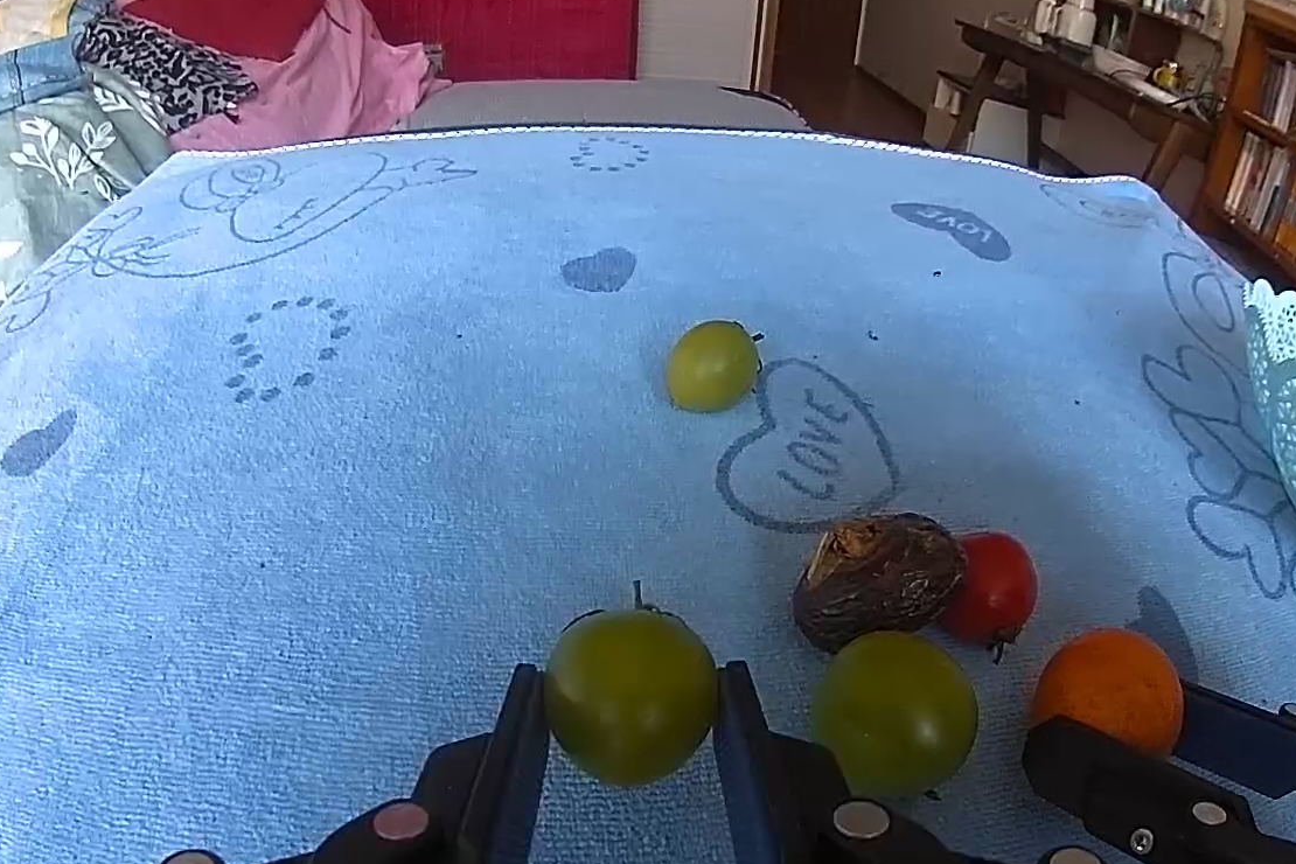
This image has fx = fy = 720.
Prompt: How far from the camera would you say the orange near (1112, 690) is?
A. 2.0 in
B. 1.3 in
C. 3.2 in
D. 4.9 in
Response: D. 4.9 in

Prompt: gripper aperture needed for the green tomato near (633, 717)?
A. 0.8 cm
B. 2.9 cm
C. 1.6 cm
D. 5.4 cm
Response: B. 2.9 cm

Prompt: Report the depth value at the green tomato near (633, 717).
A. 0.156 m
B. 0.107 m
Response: B. 0.107 m

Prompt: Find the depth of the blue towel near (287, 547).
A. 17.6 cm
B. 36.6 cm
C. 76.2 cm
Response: A. 17.6 cm

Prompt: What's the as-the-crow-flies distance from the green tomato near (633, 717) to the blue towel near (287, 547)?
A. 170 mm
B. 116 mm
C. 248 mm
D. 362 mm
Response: B. 116 mm

